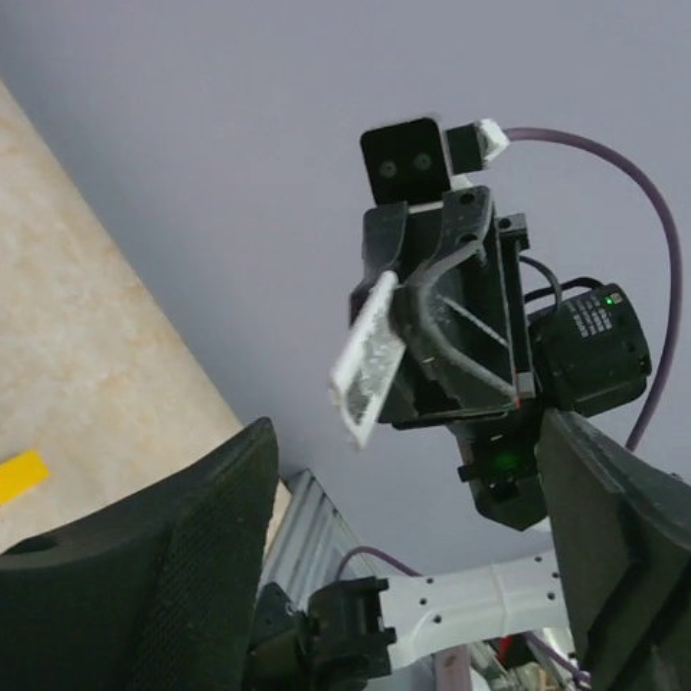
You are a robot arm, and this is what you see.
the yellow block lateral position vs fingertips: 290 millimetres to the left
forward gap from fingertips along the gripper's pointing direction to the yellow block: 136 millimetres
